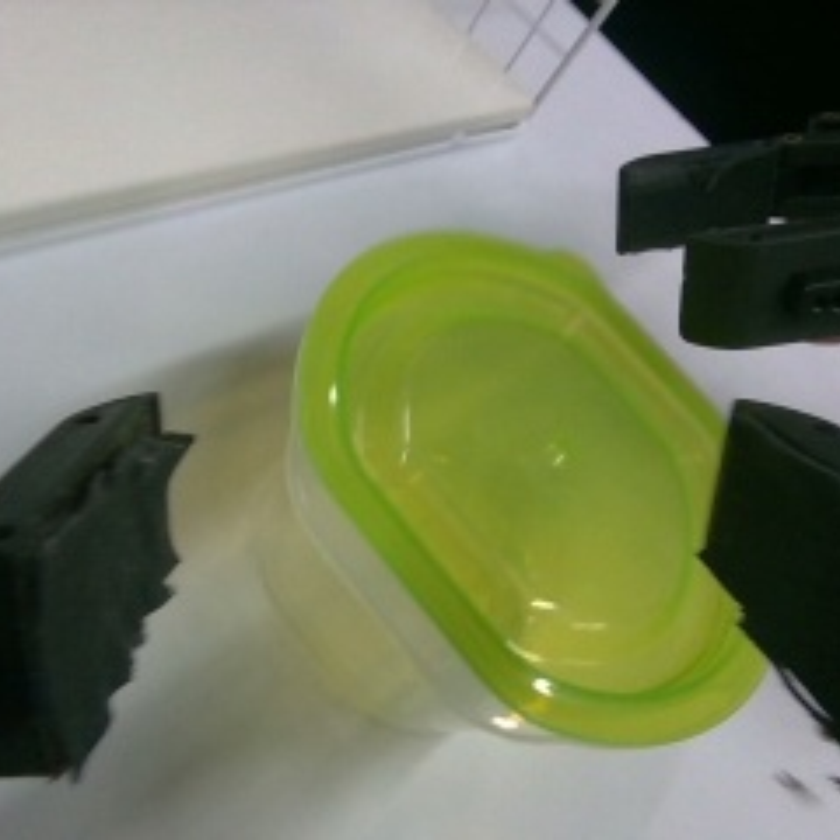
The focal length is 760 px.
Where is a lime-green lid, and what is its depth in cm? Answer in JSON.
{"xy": [512, 432], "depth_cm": 14.3}
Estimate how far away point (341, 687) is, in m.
0.163
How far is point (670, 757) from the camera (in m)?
0.194
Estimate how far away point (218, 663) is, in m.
0.153
